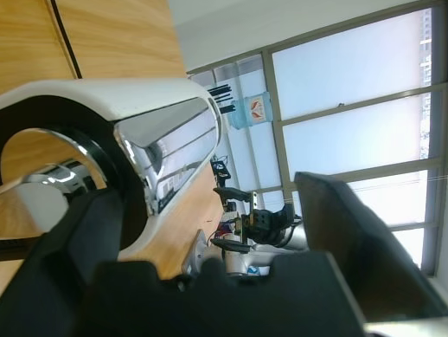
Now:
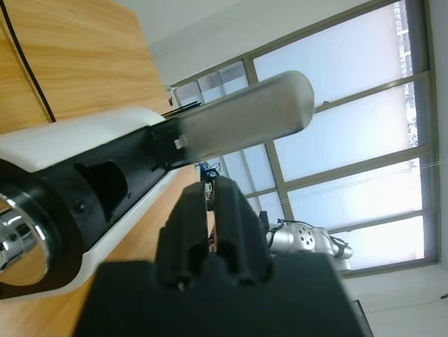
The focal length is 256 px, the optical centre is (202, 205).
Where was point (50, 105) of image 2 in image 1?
[81, 72]
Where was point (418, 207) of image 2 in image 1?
[420, 219]
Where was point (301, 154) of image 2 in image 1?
[310, 155]
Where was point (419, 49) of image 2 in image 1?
[439, 60]
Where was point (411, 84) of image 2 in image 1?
[428, 95]
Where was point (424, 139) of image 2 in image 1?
[435, 152]
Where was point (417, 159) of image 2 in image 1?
[425, 171]
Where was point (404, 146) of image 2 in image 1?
[414, 157]
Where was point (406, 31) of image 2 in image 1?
[429, 40]
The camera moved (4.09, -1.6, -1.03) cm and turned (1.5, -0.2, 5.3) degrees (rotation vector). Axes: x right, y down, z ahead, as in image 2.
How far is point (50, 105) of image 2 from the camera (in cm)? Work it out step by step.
In image 1: (81, 72)
Lens distortion: small
Corrected for the turn = (81, 72) rotated by (-1.5, 0.2, -5.3) degrees = (72, 92)
Shift in x = 72 - 50 = 22 px
Pixels from centre = 72 - 202 = -130 px
Depth = (focal length * move right - pixels from centre * move ahead) / shift = (256 * 4.09 - (-130) * (-1.03)) / 22 = (1047.04 - 133.9) / 22 = 913.14 / 22 = 41.5 cm
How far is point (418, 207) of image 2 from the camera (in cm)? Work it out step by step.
In image 1: (420, 219)
Lens distortion: small
Corrected for the turn = (420, 219) rotated by (-1.5, 0.2, -5.3) degrees = (422, 205)
Shift in x = 422 - 418 = 4 px, too small to triangulate
Estimated depth ≈ 254.0 cm
